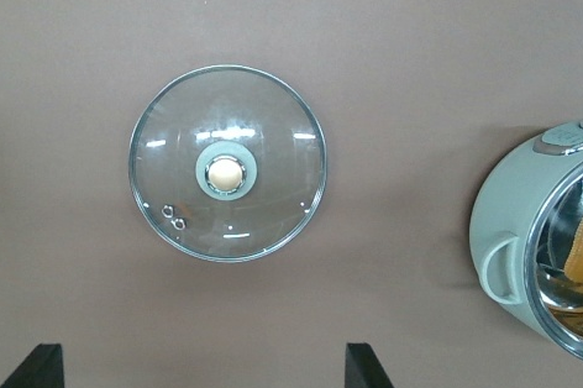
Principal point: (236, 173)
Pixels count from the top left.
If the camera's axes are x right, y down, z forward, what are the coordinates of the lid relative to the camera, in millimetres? [-8, -10, 544]
